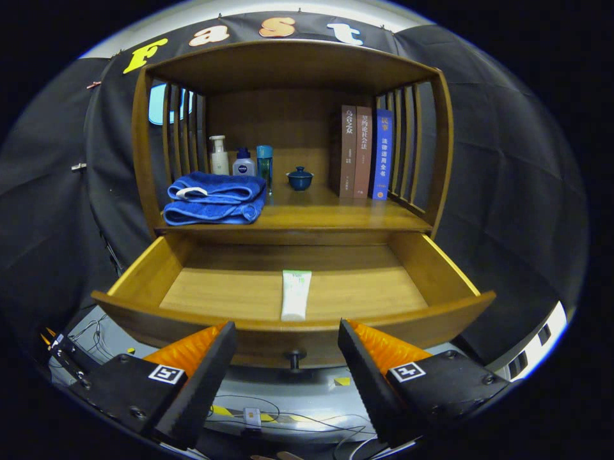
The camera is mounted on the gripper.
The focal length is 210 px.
depth from camera for point (235, 210)
Tell me briefly.
From the viewpoint of this photo, point (235, 210) is 34.3 centimeters away.

Give the depth of point (343, 153) relative to the camera. Tell me briefly.
The depth of point (343, 153) is 46.4 centimeters.

Report the point-to-point distance between point (231, 86) and point (343, 153). Tell me briefly.
From point (231, 86) to point (343, 153) it is 39.7 centimeters.

